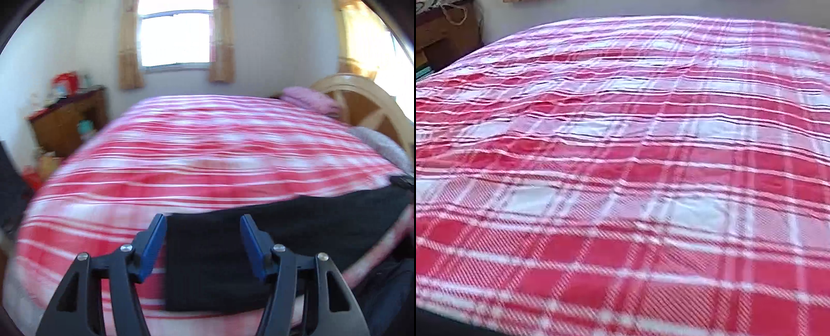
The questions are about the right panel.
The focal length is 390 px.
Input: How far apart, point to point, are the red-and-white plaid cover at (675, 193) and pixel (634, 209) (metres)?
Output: About 0.043 m apart.
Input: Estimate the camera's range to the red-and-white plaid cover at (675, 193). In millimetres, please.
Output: 363 mm, roughly.
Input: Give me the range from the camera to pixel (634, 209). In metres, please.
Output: I'd estimate 0.348 m.
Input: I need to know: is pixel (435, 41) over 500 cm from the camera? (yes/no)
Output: no
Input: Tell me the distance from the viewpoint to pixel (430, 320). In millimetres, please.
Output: 245 mm or so.
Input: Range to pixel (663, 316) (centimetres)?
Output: It's 23.7 cm away.
